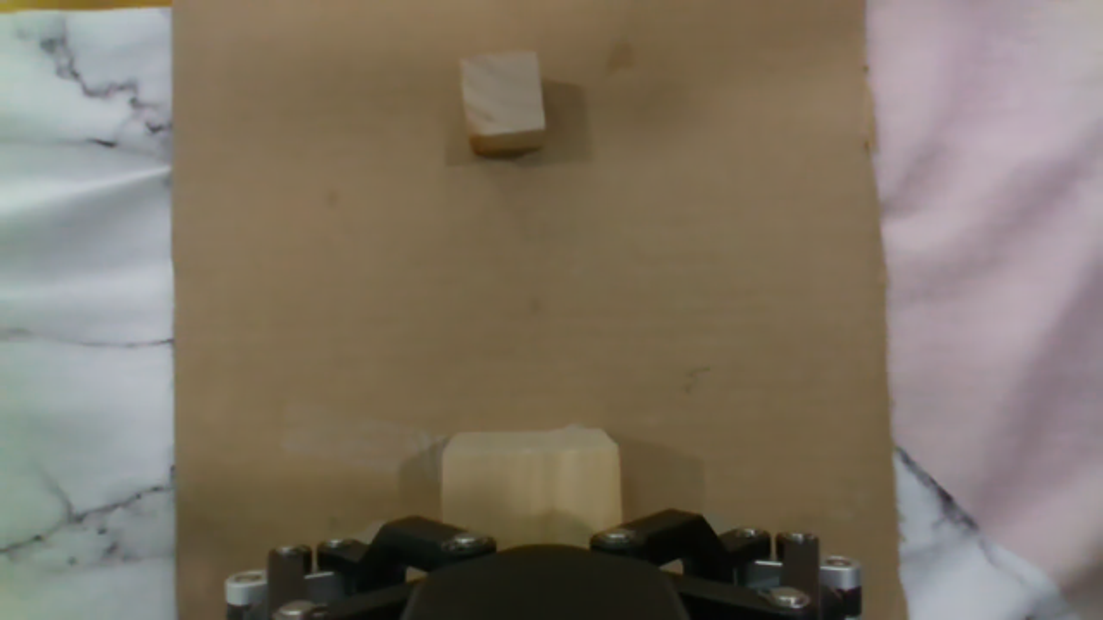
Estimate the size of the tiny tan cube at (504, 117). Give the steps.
True size ≈ 3.9 cm
Edge pixels: (498, 53), (508, 154)
Apparent size = √((508 - 498)² + (154 - 53)²) = 101 px
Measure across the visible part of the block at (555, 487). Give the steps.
True size ≈ 5.9 cm
Edge pixels: (441, 490), (619, 486)
Apparent size = √((619 - 441)² + (490 - 486)²) = 178 px
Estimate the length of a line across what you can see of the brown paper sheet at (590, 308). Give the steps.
True size ≈ 29.0 cm
Edge pixels: (178, 310), (883, 308)
Apparent size = √((883 - 178)² + (310 - 308)²) = 705 px
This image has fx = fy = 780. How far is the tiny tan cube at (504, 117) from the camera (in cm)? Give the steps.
Distance = focal length × true size / apparent size = 780 × 3.9 / 101 = 30.1 cm
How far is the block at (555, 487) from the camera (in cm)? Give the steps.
Distance = focal length × true size / apparent size = 780 × 5.9 / 178 = 25.9 cm
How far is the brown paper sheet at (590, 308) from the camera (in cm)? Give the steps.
Distance = focal length × true size / apparent size = 780 × 29.0 / 705 = 32.1 cm
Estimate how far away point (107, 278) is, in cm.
31.9
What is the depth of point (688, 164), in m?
0.326
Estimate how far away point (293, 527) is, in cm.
31.3
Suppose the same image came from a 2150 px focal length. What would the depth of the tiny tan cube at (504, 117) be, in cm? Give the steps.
Distance = focal length × true size / apparent size = 2150 × 3.9 / 101 = 83.0 cm
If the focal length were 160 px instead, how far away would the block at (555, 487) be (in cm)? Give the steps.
Distance = focal length × true size / apparent size = 160 × 5.9 / 178 = 5.3 cm
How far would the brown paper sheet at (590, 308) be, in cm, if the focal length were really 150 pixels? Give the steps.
Distance = focal length × true size / apparent size = 150 × 29.0 / 705 = 6.2 cm
